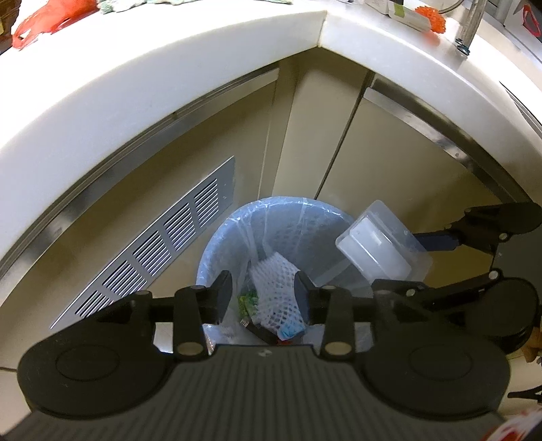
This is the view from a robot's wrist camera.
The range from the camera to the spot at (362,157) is 263 millimeters.
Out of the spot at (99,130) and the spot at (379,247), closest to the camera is the spot at (99,130).
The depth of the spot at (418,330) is 60 millimeters.
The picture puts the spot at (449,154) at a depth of 185 millimeters.
